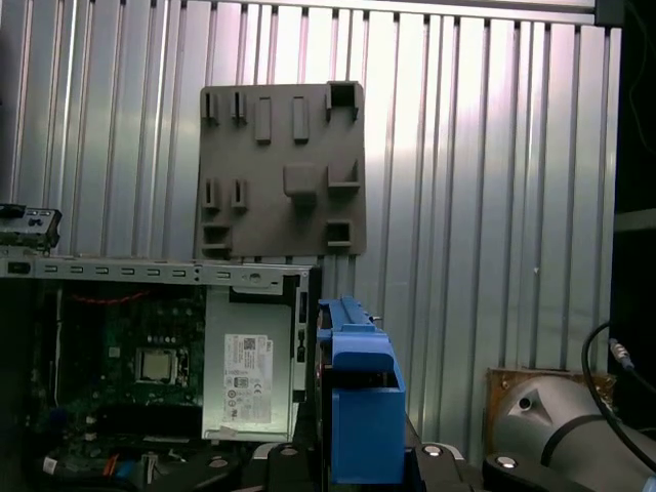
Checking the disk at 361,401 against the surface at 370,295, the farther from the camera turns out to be the surface at 370,295.
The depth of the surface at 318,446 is 117 mm.
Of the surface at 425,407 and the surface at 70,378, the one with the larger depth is the surface at 425,407.
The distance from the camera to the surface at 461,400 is 514 mm.
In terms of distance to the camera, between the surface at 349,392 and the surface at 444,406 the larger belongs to the surface at 444,406.
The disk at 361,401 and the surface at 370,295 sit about 407 mm from each other.
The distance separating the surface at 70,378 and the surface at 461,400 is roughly 460 mm.
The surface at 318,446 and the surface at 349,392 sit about 21 mm from each other.
